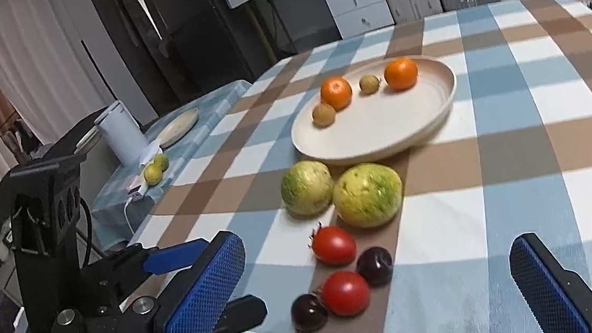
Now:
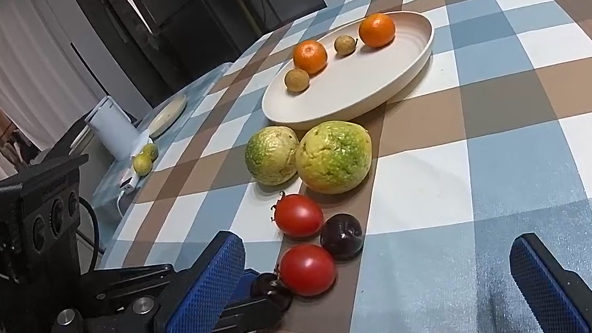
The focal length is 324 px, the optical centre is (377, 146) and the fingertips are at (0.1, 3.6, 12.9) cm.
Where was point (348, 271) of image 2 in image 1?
[379, 295]
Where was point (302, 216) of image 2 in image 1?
[338, 246]
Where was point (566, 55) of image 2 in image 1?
[573, 112]
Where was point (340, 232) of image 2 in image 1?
[376, 262]
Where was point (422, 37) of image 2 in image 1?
[444, 85]
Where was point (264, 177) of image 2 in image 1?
[299, 207]
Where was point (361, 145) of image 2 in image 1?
[394, 187]
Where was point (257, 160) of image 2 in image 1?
[294, 192]
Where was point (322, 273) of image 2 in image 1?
[359, 297]
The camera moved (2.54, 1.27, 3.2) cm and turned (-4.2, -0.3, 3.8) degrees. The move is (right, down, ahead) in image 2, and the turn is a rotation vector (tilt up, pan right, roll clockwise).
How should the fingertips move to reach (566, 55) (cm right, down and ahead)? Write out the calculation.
In image 1: (573, 112)
Lens distortion: too large to triangulate
Depth by eye ≈ 23.2 cm
Right of the camera ≈ 16.0 cm
Down from the camera ≈ -7.7 cm
Offset = (right, down, depth) - fingertips = (16.0, -7.7, 23.2) - (0.1, 3.6, 12.9) = (15.9, -11.3, 10.3) cm
Between the fingers? no
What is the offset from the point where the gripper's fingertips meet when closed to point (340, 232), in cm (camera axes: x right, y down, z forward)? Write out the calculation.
In image 1: (376, 262)
Lens distortion: small
With the camera's turn undone = (376, 262) rotated by (4.2, 0.3, -3.8) degrees = (384, 236)
Disparity in x = 384 - 340 = 44 px
Pixels from centre = 384 - 377 = 7 px
Depth = (focal length * move right - pixels from centre * move ahead) / disparity = (324 * 2.54 - 7 * 3.2) / 44 = (822.96 - 22.4) / 44 = 800.56 / 44 = 18.2 cm
Right of the camera = (x - centre x) * depth / focal length = (340 - 377) * 18.2 / 324 = -2.1 cm
Down from the camera = (y - centre y) * depth / focal length = (232 - 146) * 18.2 / 324 = 4.8 cm
Offset = (right, down, depth) - fingertips = (-2.1, 4.8, 18.2) - (0.1, 3.6, 12.9) = (-2.2, 1.2, 5.3) cm
Between the fingers? no
